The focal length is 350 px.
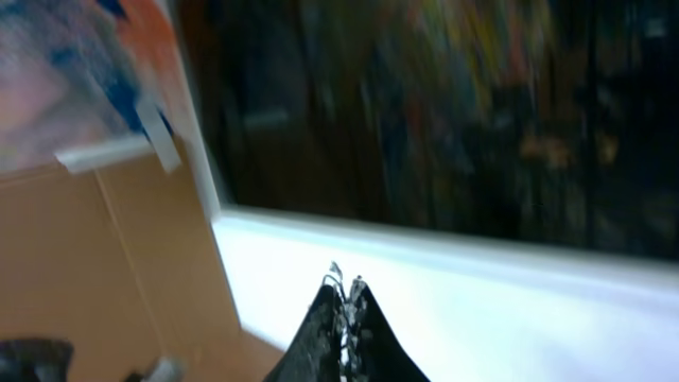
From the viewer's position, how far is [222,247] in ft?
3.265

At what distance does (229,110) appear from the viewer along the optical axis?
1.025 meters

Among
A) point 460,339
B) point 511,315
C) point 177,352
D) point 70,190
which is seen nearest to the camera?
point 511,315

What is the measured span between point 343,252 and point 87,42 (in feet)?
2.408

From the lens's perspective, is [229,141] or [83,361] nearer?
[83,361]

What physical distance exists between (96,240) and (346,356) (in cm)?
89.9

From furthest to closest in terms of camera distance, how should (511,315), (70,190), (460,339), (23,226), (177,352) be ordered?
1. (177,352)
2. (70,190)
3. (23,226)
4. (460,339)
5. (511,315)

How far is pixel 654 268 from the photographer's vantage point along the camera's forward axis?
38.8 centimetres

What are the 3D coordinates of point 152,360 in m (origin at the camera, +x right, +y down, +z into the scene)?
(-0.476, 0.442, 0.882)

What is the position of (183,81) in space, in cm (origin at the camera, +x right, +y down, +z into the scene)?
(-41.5, -29.3, 92.7)

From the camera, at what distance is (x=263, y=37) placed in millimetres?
1022

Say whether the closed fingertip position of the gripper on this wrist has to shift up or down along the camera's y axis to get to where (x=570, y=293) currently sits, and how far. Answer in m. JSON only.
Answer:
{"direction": "down", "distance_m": 0.093}

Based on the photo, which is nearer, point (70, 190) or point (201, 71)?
point (70, 190)

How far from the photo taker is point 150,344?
87.9 centimetres

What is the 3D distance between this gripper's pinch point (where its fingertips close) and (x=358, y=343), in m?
0.033

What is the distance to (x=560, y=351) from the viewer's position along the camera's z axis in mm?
444

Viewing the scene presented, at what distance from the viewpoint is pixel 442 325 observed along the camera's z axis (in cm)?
55.7

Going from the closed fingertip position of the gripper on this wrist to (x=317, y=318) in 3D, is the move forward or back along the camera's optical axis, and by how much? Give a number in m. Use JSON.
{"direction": "back", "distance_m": 0.021}

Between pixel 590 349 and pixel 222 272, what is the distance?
2.899 ft

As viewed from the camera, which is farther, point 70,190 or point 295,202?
point 295,202

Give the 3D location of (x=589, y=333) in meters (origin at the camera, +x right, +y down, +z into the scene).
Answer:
(0.309, 0.176, 0.415)

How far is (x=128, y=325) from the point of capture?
2.754 feet

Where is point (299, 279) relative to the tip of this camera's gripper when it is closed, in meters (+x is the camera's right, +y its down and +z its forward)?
(-0.083, 0.171, 0.692)

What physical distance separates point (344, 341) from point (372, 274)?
579 mm

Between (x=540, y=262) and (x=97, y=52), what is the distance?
38.20 inches

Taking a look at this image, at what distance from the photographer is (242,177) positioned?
103.4 centimetres

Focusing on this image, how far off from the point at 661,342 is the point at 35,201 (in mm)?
1025
